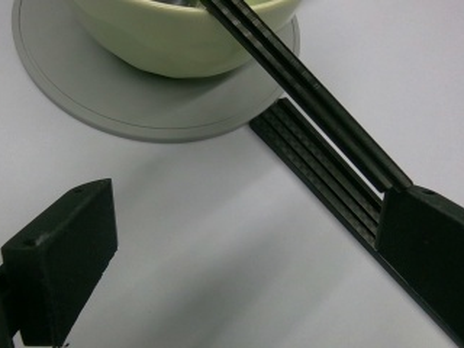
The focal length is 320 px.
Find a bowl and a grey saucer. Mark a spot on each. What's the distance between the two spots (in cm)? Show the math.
Bowl: at (168, 39), depth ≈ 11.1 cm
Grey saucer: at (145, 106), depth ≈ 15.6 cm
Difference across the image ≈ 2.3 cm
Depth difference = 15.6 - 11.1 = 4.5 cm
Total distance = √(difference across the image² + depth difference²) = √(2.3² + 4.5²) = 5.1 cm
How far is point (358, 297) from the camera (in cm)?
14.3
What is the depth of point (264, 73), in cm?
17.5
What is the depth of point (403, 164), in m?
0.17
